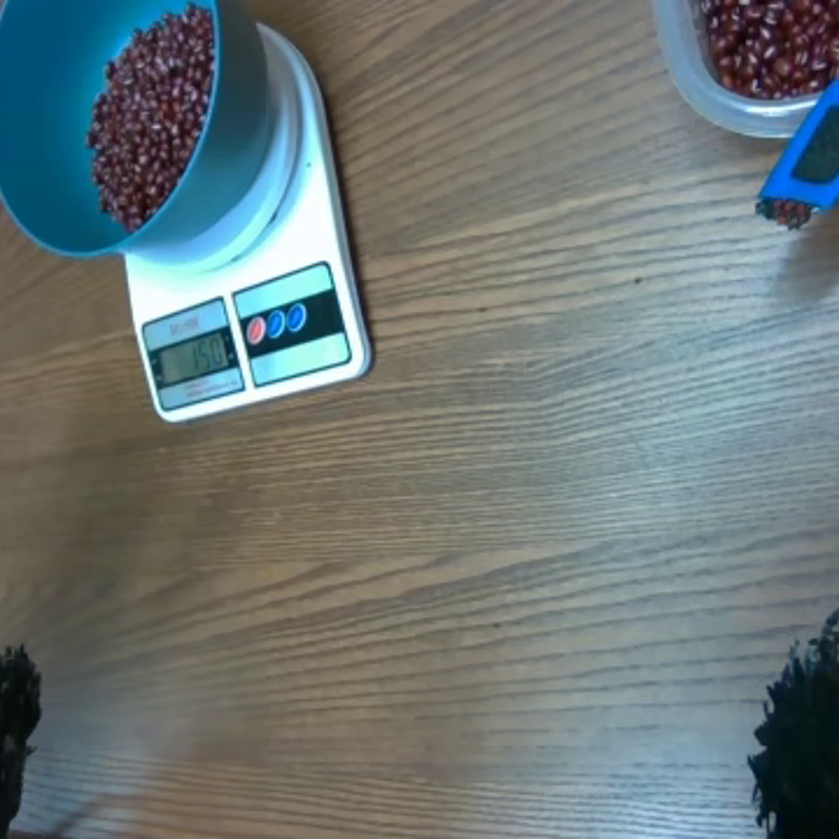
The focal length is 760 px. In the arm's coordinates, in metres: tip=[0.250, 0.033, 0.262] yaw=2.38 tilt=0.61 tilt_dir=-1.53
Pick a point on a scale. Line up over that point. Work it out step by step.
Scale: at (252, 334)
Going straight down, the gripper lands at: (682, 483)
Offset right in the picture ≈ -0.228 m
Offset up in the picture ≈ 0.073 m
Picture right, in the arm's axes = (cos(yaw), sin(yaw)) = (cos(2.38), sin(2.38)) = (-0.724, 0.690)
Picture up, in the arm's axes = (-sin(yaw), cos(yaw)) = (-0.690, -0.724)
Move = offset right × picture right + offset up × picture up = -0.228 × (-0.724, 0.690) + 0.073 × (-0.690, -0.724) = (0.115, -0.210) m
Target = tip + move = (0.250, 0.033) + (0.115, -0.210) = (0.365, -0.177) m
Distance to move = √(0.115² + (-0.210)²) = 0.239 m
Lined up before the move (within 0.02 m)? 0.239 ≥ 0.02, so no
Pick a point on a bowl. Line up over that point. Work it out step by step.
Bowl: at (59, 36)
Going straight down, the gripper lands at: (682, 483)
Offset right in the picture ≈ -0.315 m
Offset up in the picture ≈ 0.235 m
Picture right, in the arm's axes = (cos(yaw), sin(yaw)) = (cos(2.38), sin(2.38)) = (-0.724, 0.690)
Picture up, in the arm's axes = (-sin(yaw), cos(yaw)) = (-0.690, -0.724)
Move = offset right × picture right + offset up × picture up = -0.315 × (-0.724, 0.690) + 0.235 × (-0.690, -0.724) = (0.066, -0.387) m
Target = tip + move = (0.250, 0.033) + (0.066, -0.387) = (0.316, -0.354) m
Distance to move = √(0.066² + (-0.387)²) = 0.393 m
Lined up before the move (within 0.02 m)? 0.393 ≥ 0.02, so no
